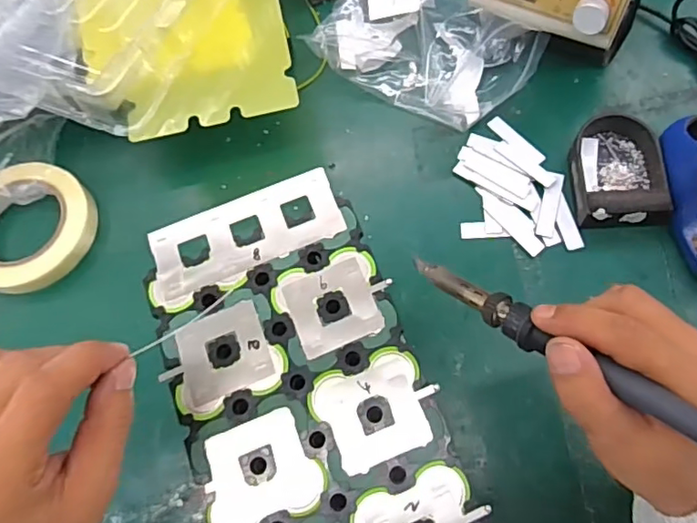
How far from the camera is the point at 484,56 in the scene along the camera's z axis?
544 mm

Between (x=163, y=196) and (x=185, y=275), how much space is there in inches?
8.78

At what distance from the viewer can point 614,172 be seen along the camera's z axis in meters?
0.491

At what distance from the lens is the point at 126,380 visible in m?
0.290

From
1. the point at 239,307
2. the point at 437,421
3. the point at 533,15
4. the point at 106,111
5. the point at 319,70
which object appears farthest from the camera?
the point at 319,70

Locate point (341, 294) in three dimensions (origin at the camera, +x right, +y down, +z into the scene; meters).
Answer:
(-0.002, 0.020, 0.359)

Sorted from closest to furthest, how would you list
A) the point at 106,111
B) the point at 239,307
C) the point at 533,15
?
1. the point at 239,307
2. the point at 106,111
3. the point at 533,15

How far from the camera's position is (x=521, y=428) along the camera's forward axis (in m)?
0.443

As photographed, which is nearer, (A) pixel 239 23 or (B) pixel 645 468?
(B) pixel 645 468

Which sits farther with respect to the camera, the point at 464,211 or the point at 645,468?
the point at 464,211

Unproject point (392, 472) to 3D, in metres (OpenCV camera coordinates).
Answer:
(0.026, 0.115, 0.319)

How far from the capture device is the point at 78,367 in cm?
26.9

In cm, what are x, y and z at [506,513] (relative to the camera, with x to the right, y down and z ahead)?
(12.0, 18.9, 42.9)

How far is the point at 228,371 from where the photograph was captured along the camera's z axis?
35.4 centimetres

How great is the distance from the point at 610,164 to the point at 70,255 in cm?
48.7

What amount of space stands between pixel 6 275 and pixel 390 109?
366mm

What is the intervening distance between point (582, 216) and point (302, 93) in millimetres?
295

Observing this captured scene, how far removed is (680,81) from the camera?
1.721 feet

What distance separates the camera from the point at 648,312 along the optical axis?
0.858 ft

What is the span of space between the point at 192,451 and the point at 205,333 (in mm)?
67

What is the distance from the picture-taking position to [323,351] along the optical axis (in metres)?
0.347

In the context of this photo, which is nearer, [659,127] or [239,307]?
[239,307]

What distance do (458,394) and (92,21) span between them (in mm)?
432
